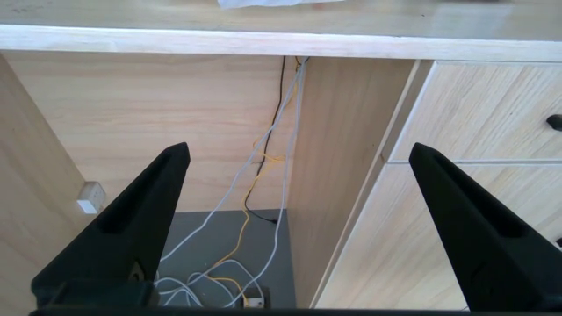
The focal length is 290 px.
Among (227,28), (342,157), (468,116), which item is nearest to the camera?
(227,28)

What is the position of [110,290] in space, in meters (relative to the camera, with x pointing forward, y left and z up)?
(0.063, 0.038, -0.027)

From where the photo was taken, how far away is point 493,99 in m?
0.291

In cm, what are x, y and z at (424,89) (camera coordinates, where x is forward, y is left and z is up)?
(27.4, -13.8, 7.4)

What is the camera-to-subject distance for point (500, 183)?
42.2 cm

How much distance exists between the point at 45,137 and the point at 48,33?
2.421ft

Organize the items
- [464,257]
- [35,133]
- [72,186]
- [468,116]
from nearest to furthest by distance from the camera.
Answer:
[464,257], [468,116], [35,133], [72,186]

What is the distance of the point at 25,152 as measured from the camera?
0.716 m

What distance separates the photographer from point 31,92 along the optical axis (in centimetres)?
72.2

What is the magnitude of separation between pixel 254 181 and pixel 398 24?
33.14 inches

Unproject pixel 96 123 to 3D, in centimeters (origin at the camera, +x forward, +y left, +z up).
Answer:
(81.1, 52.6, 12.5)

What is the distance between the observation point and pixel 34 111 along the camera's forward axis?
0.741m

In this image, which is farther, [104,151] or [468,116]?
[104,151]

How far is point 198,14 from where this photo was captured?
23.2 cm

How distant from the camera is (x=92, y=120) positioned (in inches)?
31.59

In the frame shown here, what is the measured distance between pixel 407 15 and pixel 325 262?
47.8 centimetres

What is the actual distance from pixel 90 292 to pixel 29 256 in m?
0.923

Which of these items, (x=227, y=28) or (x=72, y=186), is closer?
(x=227, y=28)

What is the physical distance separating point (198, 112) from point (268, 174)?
324 millimetres

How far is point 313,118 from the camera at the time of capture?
658 millimetres

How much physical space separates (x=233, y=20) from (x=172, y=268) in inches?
38.40

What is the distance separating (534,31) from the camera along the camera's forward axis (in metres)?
0.248

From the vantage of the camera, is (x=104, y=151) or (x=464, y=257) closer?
(x=464, y=257)
